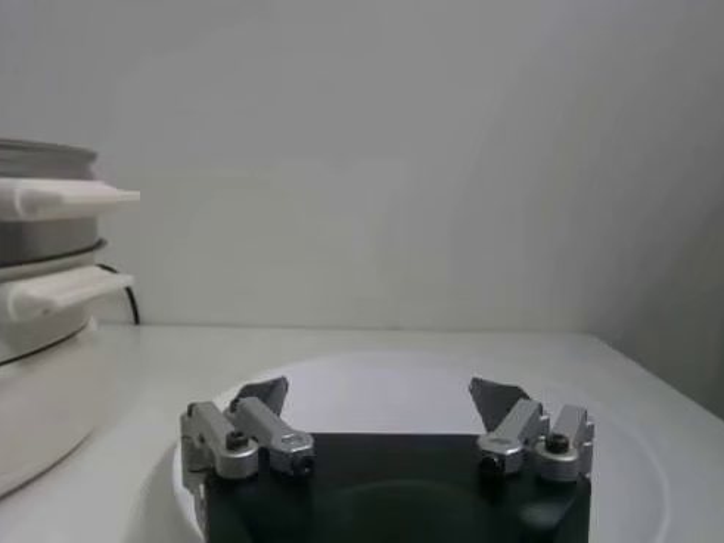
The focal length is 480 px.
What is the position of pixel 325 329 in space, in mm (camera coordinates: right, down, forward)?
(-52, 82, 676)

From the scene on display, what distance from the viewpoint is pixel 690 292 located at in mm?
660

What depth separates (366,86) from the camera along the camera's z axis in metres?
0.61

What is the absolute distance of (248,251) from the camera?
2.168ft

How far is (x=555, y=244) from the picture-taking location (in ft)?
2.13

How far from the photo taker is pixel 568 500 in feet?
0.43

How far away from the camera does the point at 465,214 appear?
2.115ft

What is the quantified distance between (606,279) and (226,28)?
599mm

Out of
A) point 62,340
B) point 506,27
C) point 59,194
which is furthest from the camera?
point 506,27

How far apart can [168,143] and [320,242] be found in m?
0.24

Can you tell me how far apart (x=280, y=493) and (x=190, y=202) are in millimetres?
578

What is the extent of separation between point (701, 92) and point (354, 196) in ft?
1.50

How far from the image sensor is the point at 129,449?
1.199ft

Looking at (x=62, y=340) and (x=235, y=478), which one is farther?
(x=62, y=340)

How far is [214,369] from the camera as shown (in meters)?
0.52

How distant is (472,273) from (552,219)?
0.13 meters

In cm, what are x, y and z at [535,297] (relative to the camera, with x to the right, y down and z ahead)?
(23.9, 3.6, 66.6)

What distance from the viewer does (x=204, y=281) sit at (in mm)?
670

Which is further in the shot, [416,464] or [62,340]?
[62,340]

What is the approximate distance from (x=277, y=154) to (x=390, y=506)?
56.4 cm

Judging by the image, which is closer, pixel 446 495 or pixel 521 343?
pixel 446 495

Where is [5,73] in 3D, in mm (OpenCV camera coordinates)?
(-469, -260, 625)

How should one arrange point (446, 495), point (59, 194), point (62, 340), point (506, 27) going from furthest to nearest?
point (506, 27) → point (62, 340) → point (59, 194) → point (446, 495)
